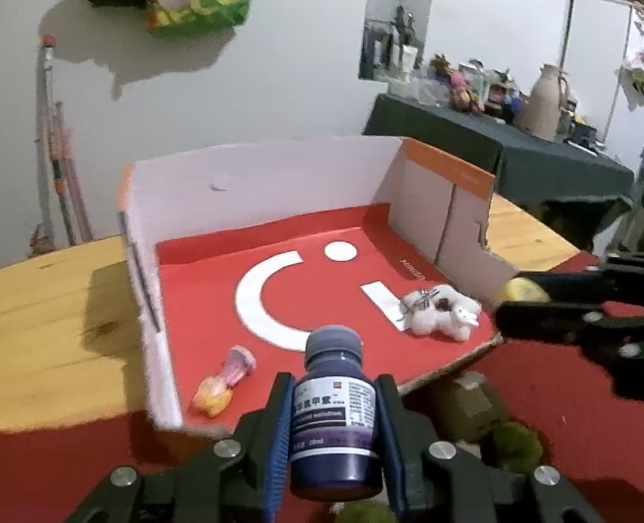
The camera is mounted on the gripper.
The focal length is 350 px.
Who's closer to the camera, the surface at (x=315, y=494) or the surface at (x=149, y=257)?
A) the surface at (x=315, y=494)
B) the surface at (x=149, y=257)
-> A
Estimate the distance that separates the surface at (x=452, y=230) and the surface at (x=159, y=150).
A) 28 inches
B) 71 inches
C) 18 inches
D) 45 inches
-> D
Farther one, the surface at (x=185, y=204) or the surface at (x=353, y=151)?
A) the surface at (x=353, y=151)
B) the surface at (x=185, y=204)
-> A
how far apart the surface at (x=149, y=257) and the surface at (x=110, y=504)
A) 11 inches
B) 24 inches
-> A
Estimate how far from the lens the surface at (x=110, y=504) is.
A) 2 inches
B) 1 inch
C) 9 inches
D) 4 inches
-> A
Quick one: depth of the surface at (x=159, y=150)?
A) 68 inches
B) 45 inches
C) 102 inches
-> B
Does the surface at (x=452, y=230) sit beyond the 9 inches mark from the camera?
A) No
B) Yes
-> B
